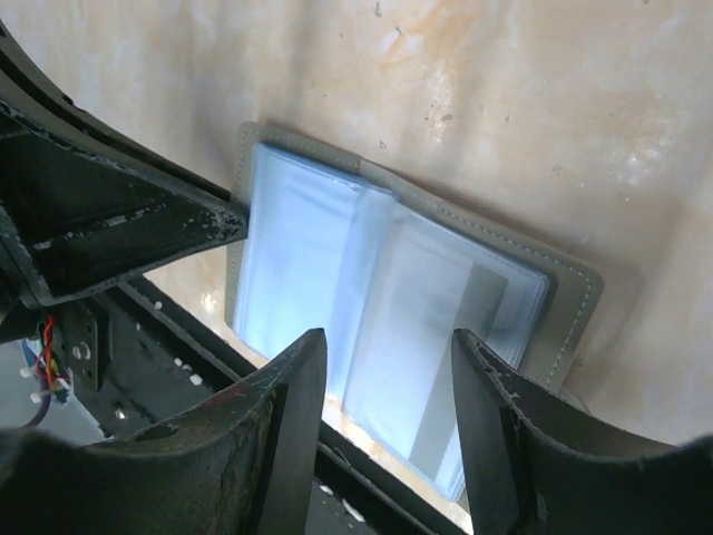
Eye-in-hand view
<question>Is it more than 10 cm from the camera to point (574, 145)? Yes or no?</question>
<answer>Yes</answer>
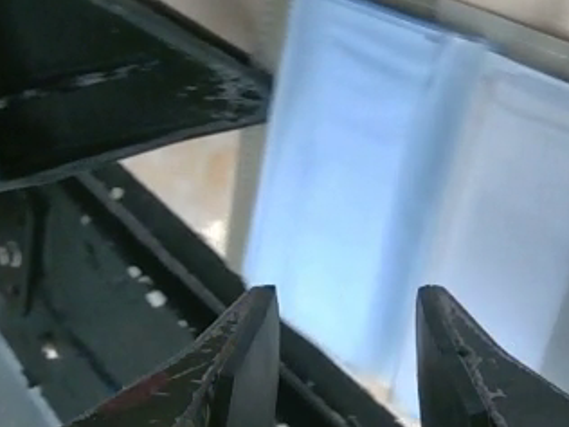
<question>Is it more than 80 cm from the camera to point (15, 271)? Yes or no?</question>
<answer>No</answer>
